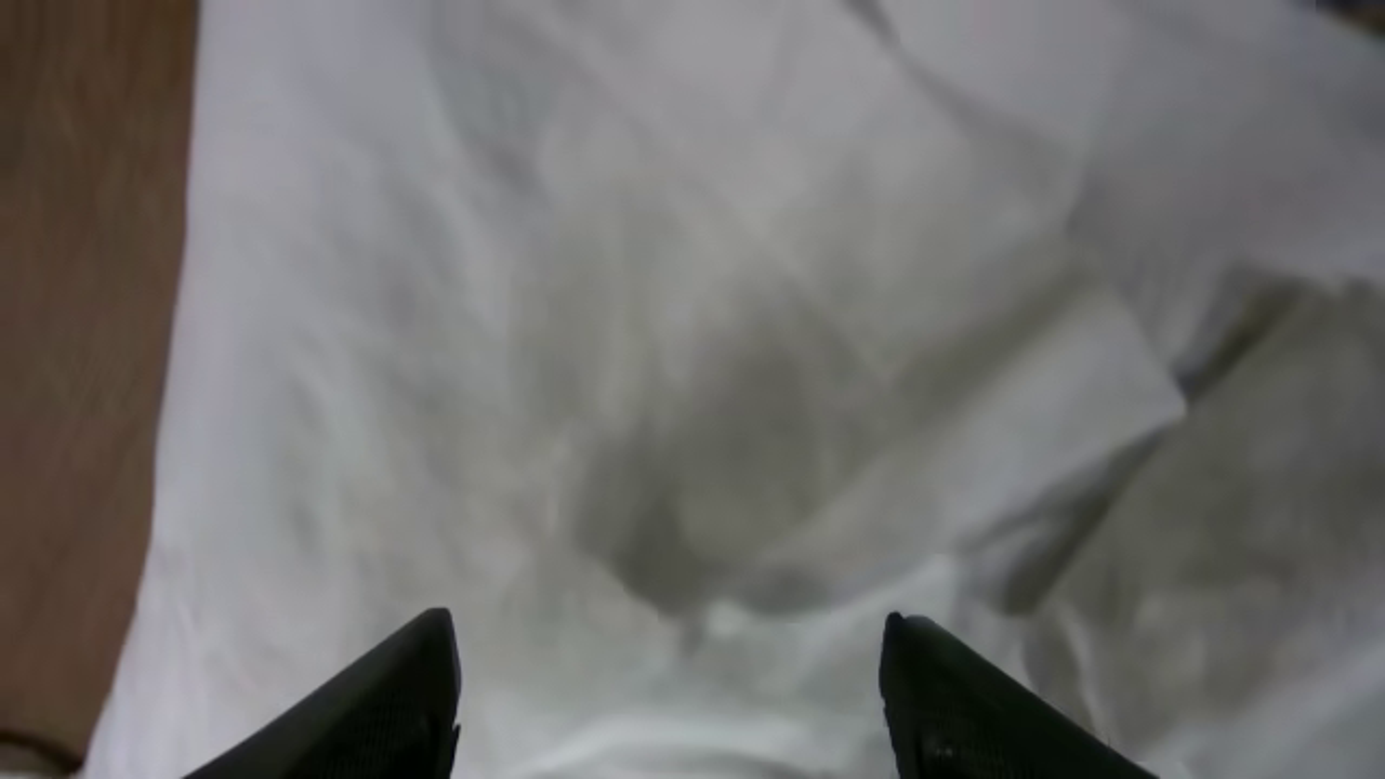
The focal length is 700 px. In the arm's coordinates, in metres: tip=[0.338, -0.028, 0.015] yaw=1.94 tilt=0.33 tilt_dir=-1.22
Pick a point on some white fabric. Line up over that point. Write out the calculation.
White fabric: at (656, 338)
Where the gripper would land: (737, 534)
Offset right in the image ≈ -0.014 m
Offset up in the image ≈ 0.033 m
Image right, in the arm's axes = (cos(yaw), sin(yaw)) = (cos(1.94), sin(1.94)) = (-0.361, 0.933)
Image up, in the arm's axes = (-sin(yaw), cos(yaw)) = (-0.933, -0.361)
Move = offset right * image right + offset up * image up = -0.014 * (-0.361, 0.933) + 0.033 * (-0.933, -0.361) = (-0.026, -0.025) m
Target = tip + move = (0.338, -0.028) + (-0.026, -0.025) = (0.312, -0.053) m
Length of the move = sqrt((-0.026)^2 + (-0.025)^2) = 0.036 m
Lined up before moving (within 0.02 m)? 0.036 >= 0.02, so no
